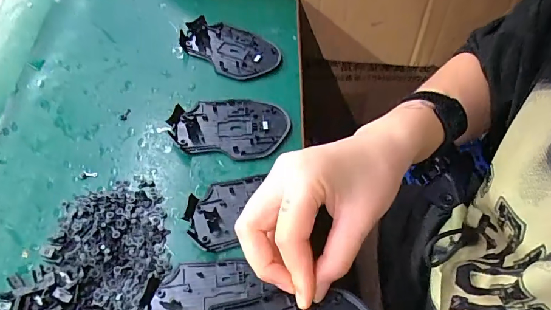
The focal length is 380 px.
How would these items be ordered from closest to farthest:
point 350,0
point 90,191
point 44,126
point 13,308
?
point 13,308 → point 90,191 → point 44,126 → point 350,0

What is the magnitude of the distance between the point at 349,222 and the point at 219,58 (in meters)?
0.292

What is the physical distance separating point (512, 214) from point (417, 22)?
380 millimetres

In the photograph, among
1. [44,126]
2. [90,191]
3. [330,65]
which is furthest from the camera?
[330,65]

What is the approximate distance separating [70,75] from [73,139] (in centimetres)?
9.0

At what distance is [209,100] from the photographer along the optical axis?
1.369ft

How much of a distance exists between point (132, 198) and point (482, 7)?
51.4cm

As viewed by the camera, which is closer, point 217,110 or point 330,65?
point 217,110

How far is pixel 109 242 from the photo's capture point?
321mm

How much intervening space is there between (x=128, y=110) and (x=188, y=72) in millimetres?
80

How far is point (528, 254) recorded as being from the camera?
0.251 m

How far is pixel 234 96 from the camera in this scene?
42.3 centimetres

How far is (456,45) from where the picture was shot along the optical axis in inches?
22.67

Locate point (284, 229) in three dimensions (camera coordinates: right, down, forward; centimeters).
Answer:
(0.5, 4.3, 21.6)

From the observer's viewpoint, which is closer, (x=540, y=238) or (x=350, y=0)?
(x=540, y=238)

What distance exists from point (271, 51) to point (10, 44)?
0.299m

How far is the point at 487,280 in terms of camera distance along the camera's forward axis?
10.51 inches

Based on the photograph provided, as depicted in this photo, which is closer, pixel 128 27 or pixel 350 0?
pixel 128 27

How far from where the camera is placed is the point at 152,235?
1.087ft

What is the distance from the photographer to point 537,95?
0.266 metres

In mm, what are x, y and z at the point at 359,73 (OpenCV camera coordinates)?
(139, -132, 636)

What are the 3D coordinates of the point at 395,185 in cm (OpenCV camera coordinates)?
(8.0, 2.0, 24.8)

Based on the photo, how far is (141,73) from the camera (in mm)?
448
